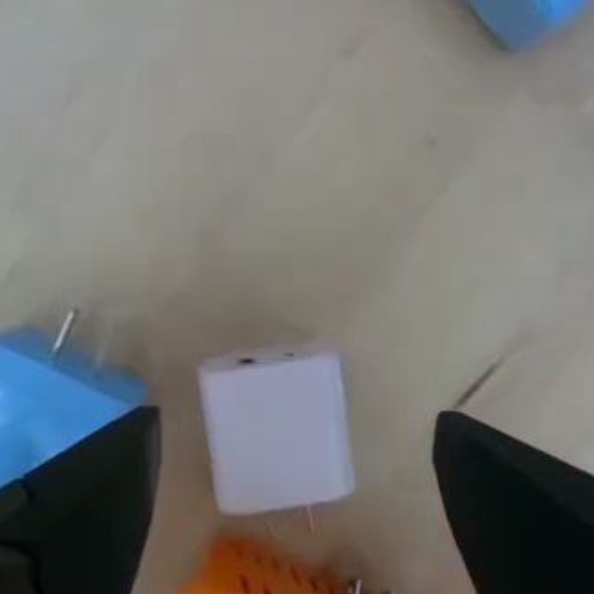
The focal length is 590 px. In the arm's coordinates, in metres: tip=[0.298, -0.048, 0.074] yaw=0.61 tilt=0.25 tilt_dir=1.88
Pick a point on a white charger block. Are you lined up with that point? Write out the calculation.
White charger block: at (274, 388)
Where the gripper would land: (264, 379)
Offset right in the picture: about 0.003 m
Offset up in the picture: about -0.003 m
Picture right, in the arm's axes = (cos(yaw), sin(yaw)) = (cos(0.61), sin(0.61)) = (0.820, 0.573)
Picture up, in the arm's axes = (-sin(yaw), cos(yaw)) = (-0.573, 0.820)
Move = offset right * picture right + offset up * picture up = 0.003 * (0.820, 0.573) + (-0.003) * (-0.573, 0.820) = (0.004, -0.001) m
New position = tip + move = (0.298, -0.048) + (0.004, -0.001) = (0.302, -0.049) m
Length of the move = sqrt(0.004^2 + (-0.001)^2) = 0.004 m
Lined up (within 0.02 m)? 0.004 < 0.02, so yes
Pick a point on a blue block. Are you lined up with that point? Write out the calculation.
Blue block: at (44, 399)
Where the gripper would land: (264, 379)
Offset right in the picture: about -0.060 m
Offset up in the picture: about -0.006 m
Picture right, in the arm's axes = (cos(yaw), sin(yaw)) = (cos(0.61), sin(0.61)) = (0.820, 0.573)
Picture up, in the arm's axes = (-sin(yaw), cos(yaw)) = (-0.573, 0.820)
Move = offset right * picture right + offset up * picture up = -0.060 * (0.820, 0.573) + (-0.006) * (-0.573, 0.820) = (-0.046, -0.039) m
New position = tip + move = (0.298, -0.048) + (-0.046, -0.039) = (0.252, -0.087) m
Length of the move = sqrt((-0.046)^2 + (-0.039)^2) = 0.060 m
Lined up (within 0.02 m)? 0.060 >= 0.02, so no
